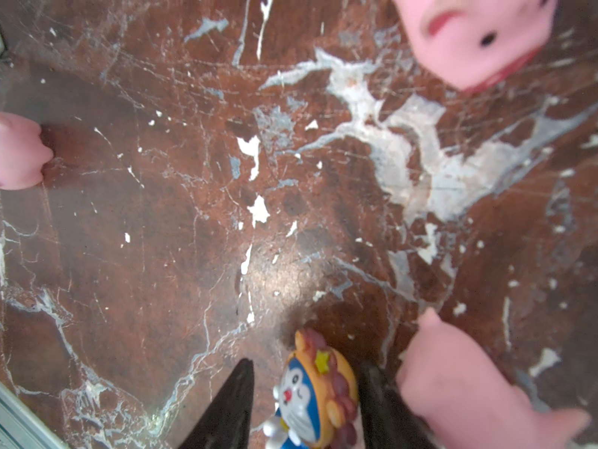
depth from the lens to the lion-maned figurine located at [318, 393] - 7.9 centimeters
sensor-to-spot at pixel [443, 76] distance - 7.0 centimeters
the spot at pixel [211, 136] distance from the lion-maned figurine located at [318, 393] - 10.1 centimeters
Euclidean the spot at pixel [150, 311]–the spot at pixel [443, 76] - 16.4 centimeters
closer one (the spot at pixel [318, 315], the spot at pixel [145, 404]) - the spot at pixel [318, 315]
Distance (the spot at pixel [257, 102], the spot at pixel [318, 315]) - 8.4 centimeters
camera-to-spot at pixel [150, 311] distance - 14.0 centimeters
